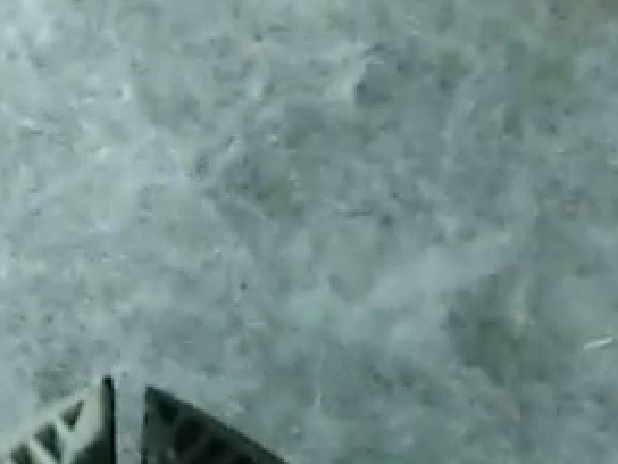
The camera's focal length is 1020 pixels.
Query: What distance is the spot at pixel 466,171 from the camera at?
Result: 16.2cm
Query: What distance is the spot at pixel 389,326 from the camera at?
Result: 15.5cm
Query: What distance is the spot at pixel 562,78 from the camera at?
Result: 16.7cm
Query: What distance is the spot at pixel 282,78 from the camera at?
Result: 16.4cm
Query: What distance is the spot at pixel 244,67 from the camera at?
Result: 16.5cm
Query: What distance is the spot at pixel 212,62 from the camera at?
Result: 16.5cm
